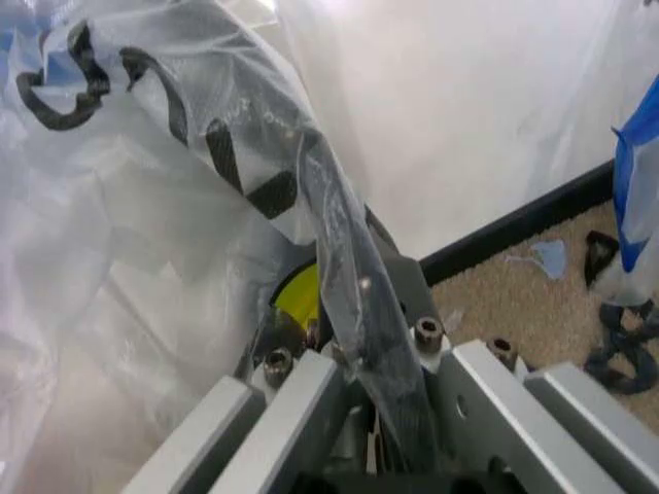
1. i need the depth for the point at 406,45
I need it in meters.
It's 0.363 meters away.
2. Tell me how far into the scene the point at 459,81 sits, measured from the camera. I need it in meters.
I'd say 0.383 meters.
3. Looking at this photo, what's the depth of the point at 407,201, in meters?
Maybe 0.468 meters.
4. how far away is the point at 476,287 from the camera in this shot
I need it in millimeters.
It's about 510 millimeters away.
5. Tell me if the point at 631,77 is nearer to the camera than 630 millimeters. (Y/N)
Y.
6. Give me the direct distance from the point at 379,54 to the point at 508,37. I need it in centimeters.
They're about 13.9 centimeters apart.
